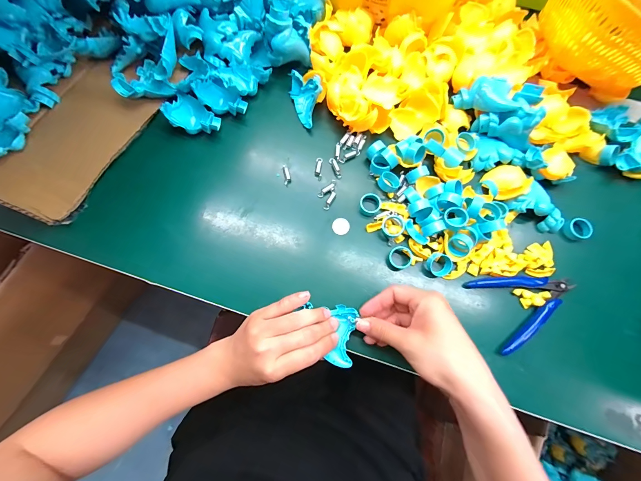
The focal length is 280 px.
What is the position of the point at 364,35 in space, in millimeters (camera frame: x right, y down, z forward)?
(62, -288, 389)

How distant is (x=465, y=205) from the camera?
1.054 ft

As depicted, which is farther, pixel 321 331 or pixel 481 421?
pixel 321 331

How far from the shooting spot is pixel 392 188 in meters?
0.34

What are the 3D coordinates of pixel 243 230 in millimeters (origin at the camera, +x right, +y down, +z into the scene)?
(-93, -12, 332)

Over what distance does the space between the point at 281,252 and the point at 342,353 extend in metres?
0.13

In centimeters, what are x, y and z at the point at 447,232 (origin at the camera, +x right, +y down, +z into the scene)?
(14.7, -0.9, 32.1)

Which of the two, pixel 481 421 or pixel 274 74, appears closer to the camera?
pixel 481 421

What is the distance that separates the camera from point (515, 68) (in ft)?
1.14

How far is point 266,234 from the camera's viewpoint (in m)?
0.33

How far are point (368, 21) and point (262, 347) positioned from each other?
439mm

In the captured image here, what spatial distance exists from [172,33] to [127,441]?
47.6 cm

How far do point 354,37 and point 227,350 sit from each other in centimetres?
43.9

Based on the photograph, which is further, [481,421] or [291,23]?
[291,23]

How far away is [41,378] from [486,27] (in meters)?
1.19

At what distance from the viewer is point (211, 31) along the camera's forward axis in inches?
14.07

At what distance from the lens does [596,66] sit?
333 millimetres

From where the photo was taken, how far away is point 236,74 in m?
0.38

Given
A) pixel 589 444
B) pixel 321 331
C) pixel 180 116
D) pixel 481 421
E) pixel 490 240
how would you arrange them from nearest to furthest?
pixel 481 421, pixel 321 331, pixel 490 240, pixel 180 116, pixel 589 444

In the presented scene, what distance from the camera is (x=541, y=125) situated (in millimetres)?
366

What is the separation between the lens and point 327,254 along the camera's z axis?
32.6 cm

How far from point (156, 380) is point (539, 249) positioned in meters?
0.46

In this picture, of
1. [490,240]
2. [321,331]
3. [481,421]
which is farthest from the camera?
[490,240]
